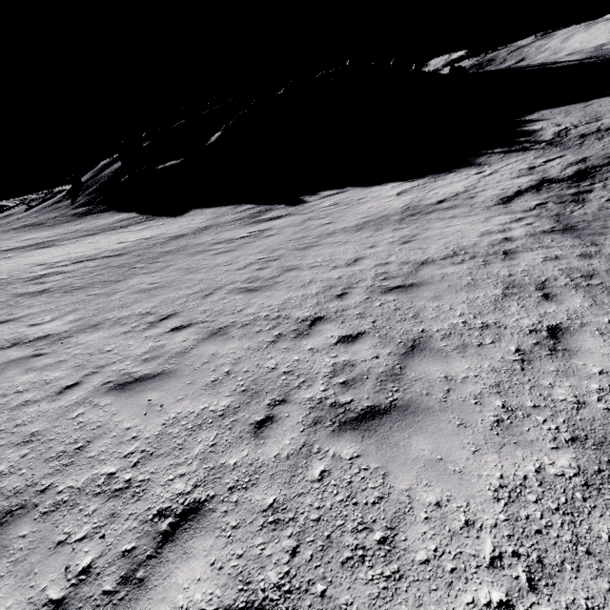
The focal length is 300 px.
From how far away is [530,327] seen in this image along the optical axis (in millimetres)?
5164

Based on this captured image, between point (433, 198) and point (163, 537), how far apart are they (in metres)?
17.0

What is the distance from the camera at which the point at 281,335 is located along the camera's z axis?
20.4ft

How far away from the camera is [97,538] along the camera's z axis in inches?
121

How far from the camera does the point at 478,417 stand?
12.1 feet

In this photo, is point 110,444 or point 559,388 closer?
point 559,388

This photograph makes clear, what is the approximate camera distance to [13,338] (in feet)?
27.3

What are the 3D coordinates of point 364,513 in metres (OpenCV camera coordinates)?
(0.57, 1.98, 2.90)

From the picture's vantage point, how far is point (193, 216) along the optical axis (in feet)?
91.9

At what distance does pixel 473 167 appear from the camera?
19.8 metres

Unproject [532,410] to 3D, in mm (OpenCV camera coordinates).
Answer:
(2737, 1268, 3672)

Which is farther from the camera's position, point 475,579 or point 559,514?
point 559,514

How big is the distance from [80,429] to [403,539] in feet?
15.2

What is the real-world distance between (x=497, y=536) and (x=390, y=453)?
1.12 metres

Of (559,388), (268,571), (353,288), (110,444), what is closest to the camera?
(268,571)

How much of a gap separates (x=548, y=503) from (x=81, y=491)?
16.1 ft

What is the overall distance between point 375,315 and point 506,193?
40.0 feet

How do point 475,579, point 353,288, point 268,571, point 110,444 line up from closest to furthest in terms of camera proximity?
point 475,579 → point 268,571 → point 110,444 → point 353,288

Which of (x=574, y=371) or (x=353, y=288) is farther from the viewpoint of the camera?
(x=353, y=288)

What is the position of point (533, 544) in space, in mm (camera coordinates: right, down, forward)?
(1861, 1954, 2486)

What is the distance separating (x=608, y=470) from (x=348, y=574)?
2658 mm

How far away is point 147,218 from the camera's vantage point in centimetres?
3203

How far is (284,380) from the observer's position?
16.0 ft
